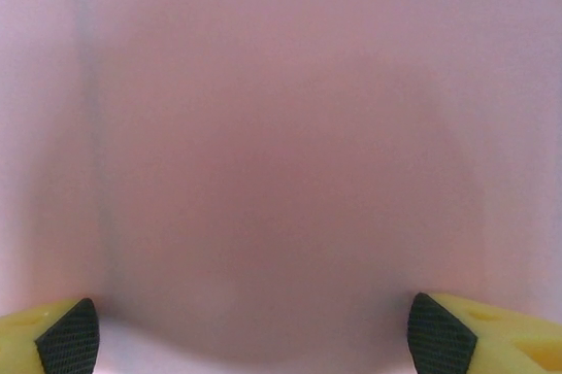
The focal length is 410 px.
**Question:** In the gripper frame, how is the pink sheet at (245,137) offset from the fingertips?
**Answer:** Left: 0.2 cm / up: 3.9 cm / forward: 1.3 cm

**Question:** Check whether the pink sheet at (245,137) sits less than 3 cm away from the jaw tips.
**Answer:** No

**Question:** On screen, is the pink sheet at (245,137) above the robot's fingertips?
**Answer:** Yes

